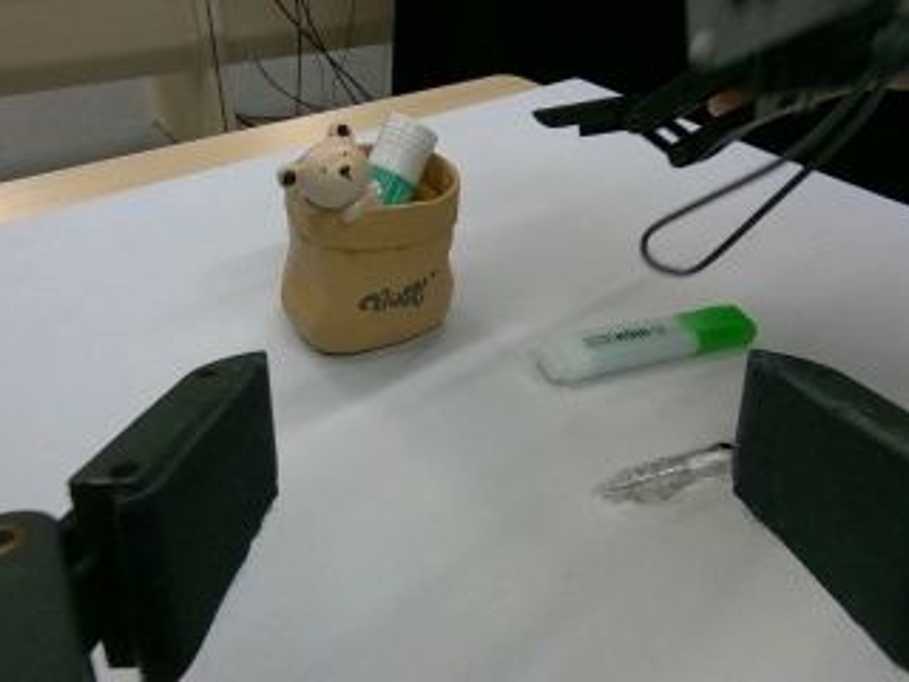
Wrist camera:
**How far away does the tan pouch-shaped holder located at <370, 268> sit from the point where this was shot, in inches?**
10.4 in or so.

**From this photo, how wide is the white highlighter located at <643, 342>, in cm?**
Somewhere near 2.3 cm.

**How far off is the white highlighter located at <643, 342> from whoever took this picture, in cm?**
I'd say 30.1 cm.

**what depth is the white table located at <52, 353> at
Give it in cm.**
Close to 27.9 cm.

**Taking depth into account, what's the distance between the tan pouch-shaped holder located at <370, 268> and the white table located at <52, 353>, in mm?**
I'd say 152 mm.

